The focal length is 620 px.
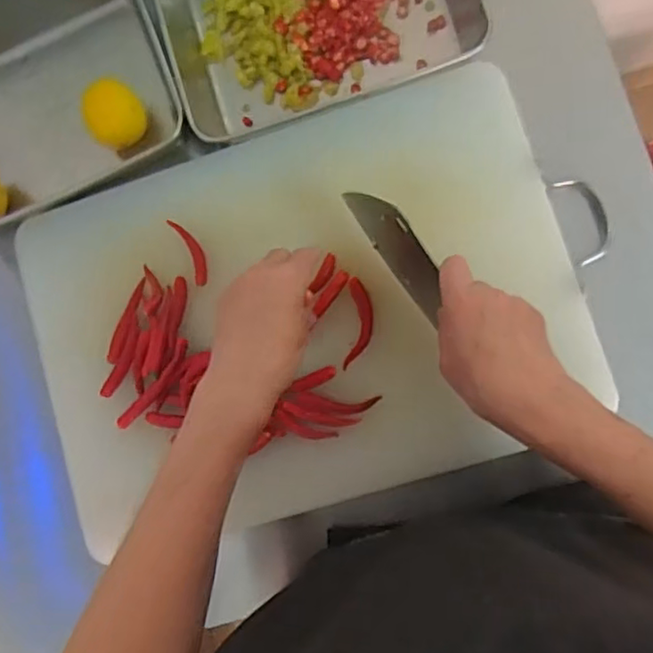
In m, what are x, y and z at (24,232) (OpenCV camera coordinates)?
(-0.269, -0.084, 0.556)

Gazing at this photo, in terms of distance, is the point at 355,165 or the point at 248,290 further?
the point at 355,165

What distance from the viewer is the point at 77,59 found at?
23.52 inches

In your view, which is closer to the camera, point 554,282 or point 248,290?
point 248,290

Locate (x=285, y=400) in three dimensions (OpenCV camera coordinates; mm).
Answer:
(-33, 60, 510)

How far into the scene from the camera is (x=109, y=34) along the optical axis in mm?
603

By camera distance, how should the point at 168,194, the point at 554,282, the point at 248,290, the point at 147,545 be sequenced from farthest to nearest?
the point at 168,194
the point at 554,282
the point at 248,290
the point at 147,545

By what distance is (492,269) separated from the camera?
20.07 inches

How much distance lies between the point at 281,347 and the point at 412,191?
190 millimetres

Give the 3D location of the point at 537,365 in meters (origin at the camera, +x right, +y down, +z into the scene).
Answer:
(0.129, 0.024, 0.382)

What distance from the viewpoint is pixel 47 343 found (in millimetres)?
546

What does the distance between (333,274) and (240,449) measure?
183 mm

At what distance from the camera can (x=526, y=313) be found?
41.0 centimetres

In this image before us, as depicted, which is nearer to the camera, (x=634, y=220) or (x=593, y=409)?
(x=593, y=409)

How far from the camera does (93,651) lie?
0.32m

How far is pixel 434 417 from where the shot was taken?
1.669ft

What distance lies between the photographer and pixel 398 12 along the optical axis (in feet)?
1.80

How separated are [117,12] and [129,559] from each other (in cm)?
50.1

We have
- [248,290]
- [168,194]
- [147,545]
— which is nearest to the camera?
[147,545]

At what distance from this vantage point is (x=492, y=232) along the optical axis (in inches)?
20.07

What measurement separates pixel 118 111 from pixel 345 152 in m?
0.20

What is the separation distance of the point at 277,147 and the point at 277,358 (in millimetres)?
211

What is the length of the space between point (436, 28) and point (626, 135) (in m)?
0.18
